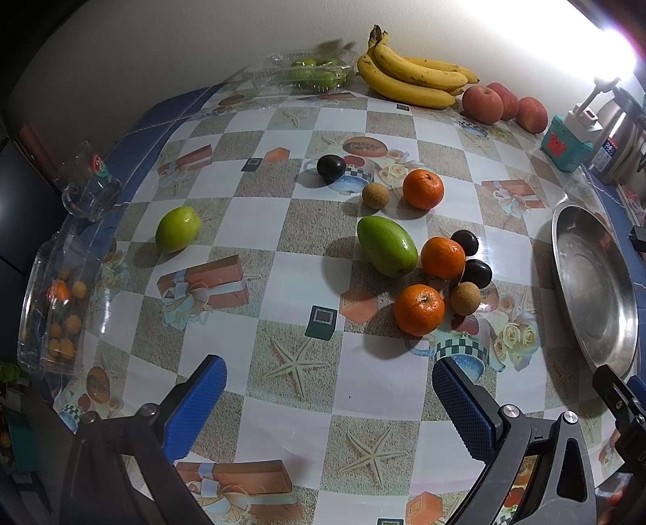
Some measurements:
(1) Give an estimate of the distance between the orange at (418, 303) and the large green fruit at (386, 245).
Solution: roughly 1.9in
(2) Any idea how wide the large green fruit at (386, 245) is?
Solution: I'd say 1.4in.
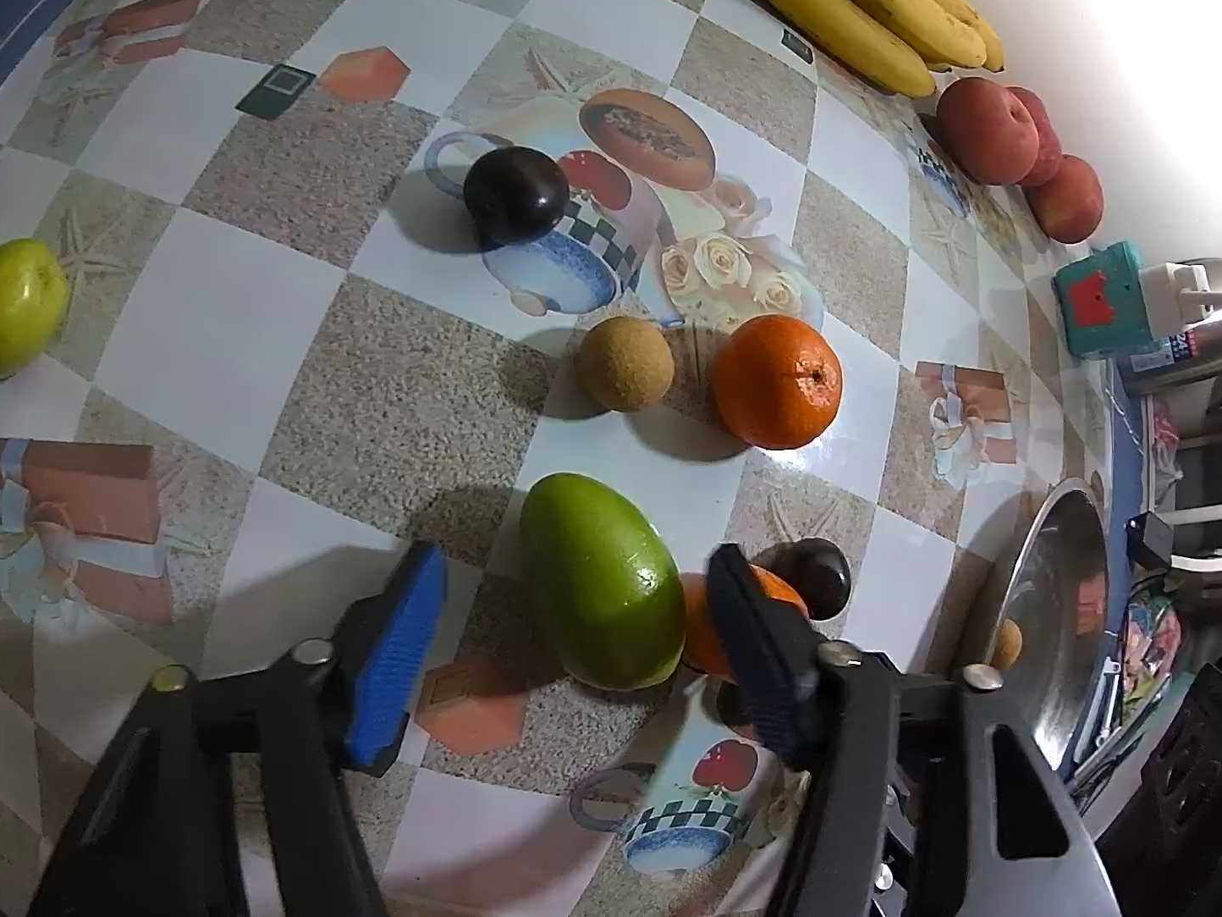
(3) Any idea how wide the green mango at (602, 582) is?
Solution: I'd say 1.3in.
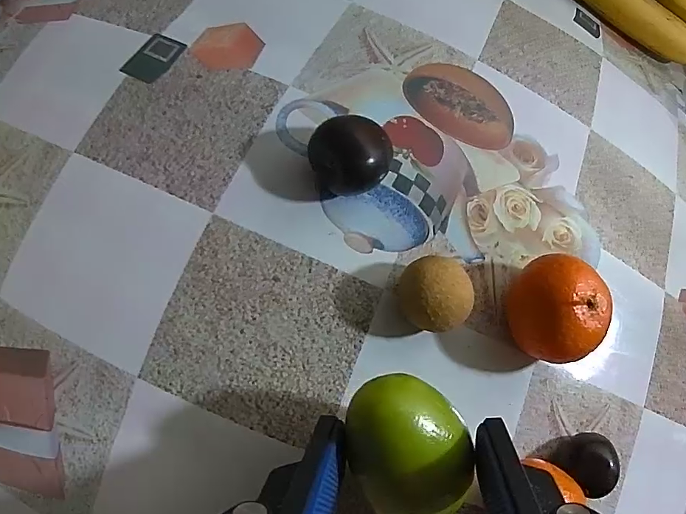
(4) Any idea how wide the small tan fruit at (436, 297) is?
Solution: I'd say 1.0in.
